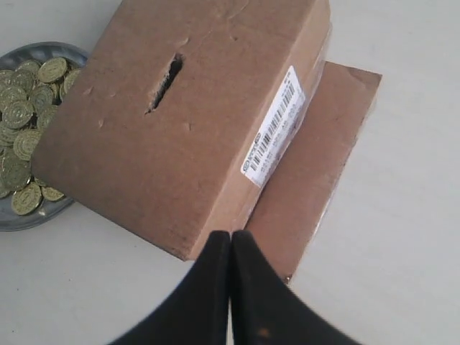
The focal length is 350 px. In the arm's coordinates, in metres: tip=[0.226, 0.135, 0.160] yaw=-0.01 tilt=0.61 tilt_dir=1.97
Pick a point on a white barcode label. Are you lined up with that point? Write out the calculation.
White barcode label: at (273, 126)
Going straight down, the gripper lands at: (282, 240)
Gap right in the image ~ 0.002 m
Gap up in the image ~ 0.078 m
Image right, in the arm's axes = (cos(yaw), sin(yaw)) = (cos(-0.01), sin(-0.01)) = (1.000, -0.010)
Image up, in the arm's axes = (-sin(yaw), cos(yaw)) = (0.010, 1.000)
Move = gap right * image right + gap up * image up = 0.002 * (1.000, -0.010) + 0.078 * (0.010, 1.000) = (0.003, 0.078) m
Target = tip + move = (0.226, 0.135) + (0.003, 0.078) = (0.229, 0.213) m
Distance to move = sqrt(0.003**2 + 0.078**2) = 0.078 m
Lined up (within 0.02 m)? 0.078 >= 0.02, so no
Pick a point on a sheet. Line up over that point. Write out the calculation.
Sheet: at (317, 165)
Going straight down, the gripper lands at: (282, 240)
Gap right in the image ~ 0.030 m
Gap up in the image ~ 0.064 m
Image right, in the arm's axes = (cos(yaw), sin(yaw)) = (cos(-0.01), sin(-0.01)) = (1.000, -0.010)
Image up, in the arm's axes = (-sin(yaw), cos(yaw)) = (0.010, 1.000)
Move = gap right * image right + gap up * image up = 0.030 * (1.000, -0.010) + 0.064 * (0.010, 1.000) = (0.031, 0.064) m
Target = tip + move = (0.226, 0.135) + (0.031, 0.064) = (0.257, 0.199) m
Distance to move = sqrt(0.031**2 + 0.064**2) = 0.071 m
Lined up already (within 0.02 m)? 0.071 >= 0.02, so no
